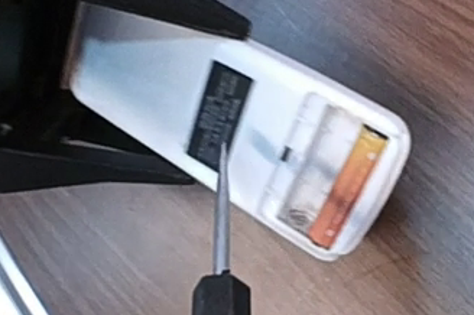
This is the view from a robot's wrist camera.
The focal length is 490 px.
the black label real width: 1.4 cm
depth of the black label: 16.0 cm
